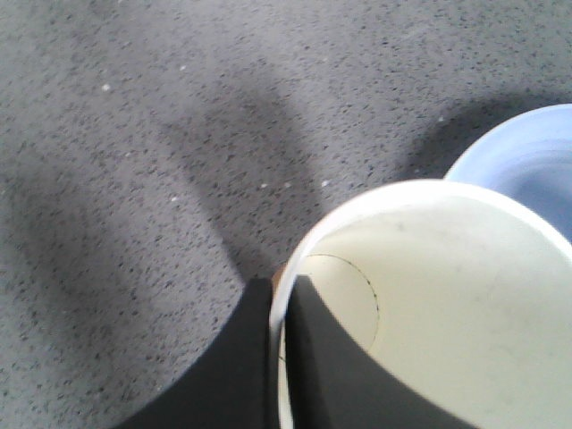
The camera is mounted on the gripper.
Depth to the surface at <266, 153>, please. A rough figure will do.
The depth is 27 cm.

Depth to the surface at <361, 81>, please. A rough figure will do.
The depth is 29 cm.

Depth to the surface at <48, 280>, please. A rough figure will do.
The depth is 25 cm.

Depth to the surface at <100, 323>, please. A rough figure will do.
The depth is 25 cm.

